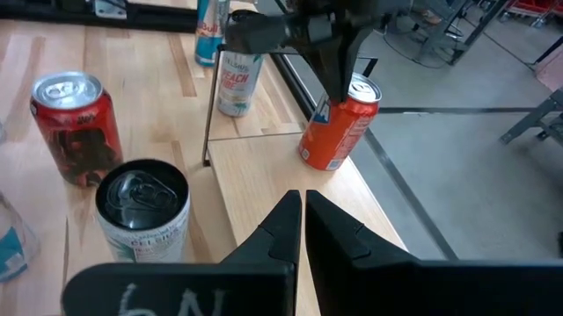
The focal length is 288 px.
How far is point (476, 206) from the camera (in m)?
1.80
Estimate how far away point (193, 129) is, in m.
0.43
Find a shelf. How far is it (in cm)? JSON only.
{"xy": [263, 176], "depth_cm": 35.7}
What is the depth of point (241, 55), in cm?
39.1
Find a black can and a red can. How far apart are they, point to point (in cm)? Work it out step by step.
Black can: pixel (144, 215), depth ≈ 17.5 cm
Red can: pixel (337, 124), depth ≈ 32.8 cm
Difference in the image plane ≈ 16.5 cm
Depth difference = 32.8 − 17.5 = 15.3 cm
Distance = √(difference in the image plane² + depth difference²) = √(16.5² + 15.3²) = 22.5 cm
